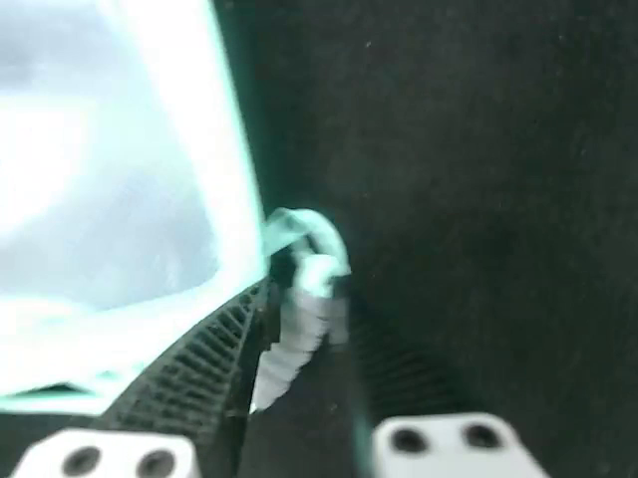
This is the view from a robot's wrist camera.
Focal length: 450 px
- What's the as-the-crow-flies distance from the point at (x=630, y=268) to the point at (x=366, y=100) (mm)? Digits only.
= 109
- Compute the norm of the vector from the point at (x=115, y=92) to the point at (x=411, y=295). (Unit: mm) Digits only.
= 111
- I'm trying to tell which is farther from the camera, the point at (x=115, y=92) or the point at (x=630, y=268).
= point at (x=630, y=268)
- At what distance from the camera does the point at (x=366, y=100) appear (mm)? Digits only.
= 140
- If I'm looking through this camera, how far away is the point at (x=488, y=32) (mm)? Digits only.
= 141
